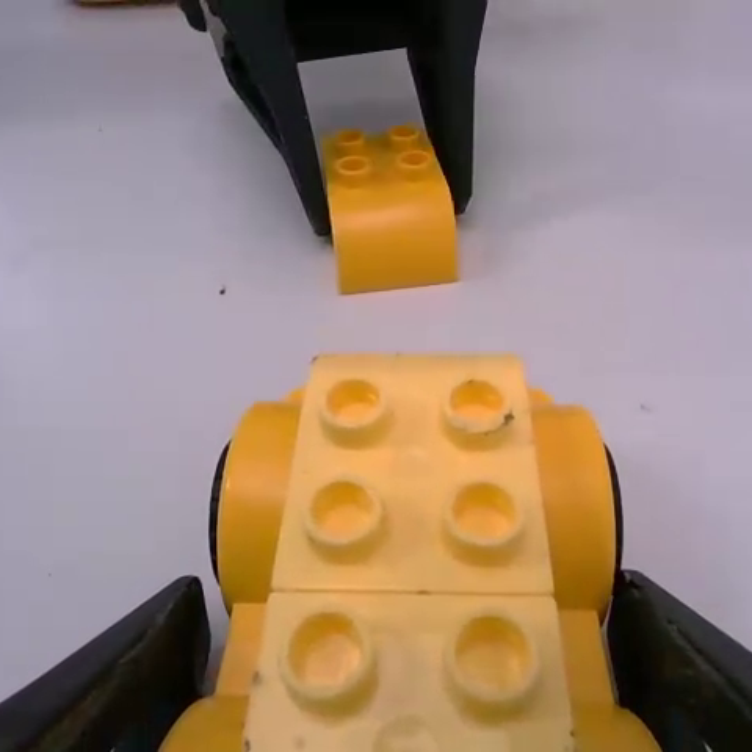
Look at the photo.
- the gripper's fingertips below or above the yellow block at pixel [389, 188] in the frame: below
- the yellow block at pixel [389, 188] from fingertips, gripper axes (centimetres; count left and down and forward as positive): (0.6, -4.8, 9.6)
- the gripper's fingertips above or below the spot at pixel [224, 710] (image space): above
